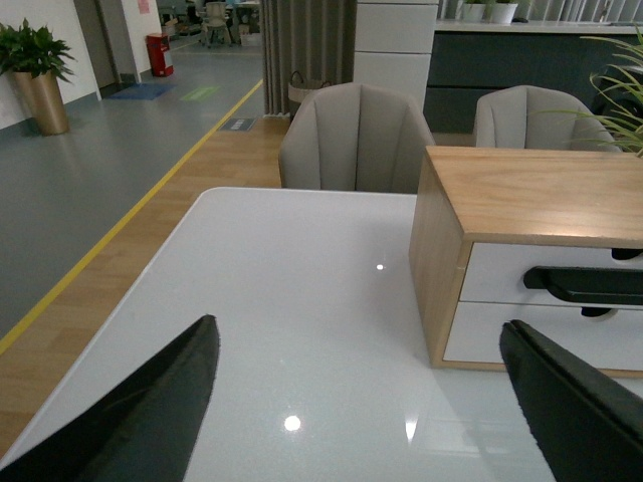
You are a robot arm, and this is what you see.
- distance, fingertips to the handle at (575, 285) (inches): 15.8
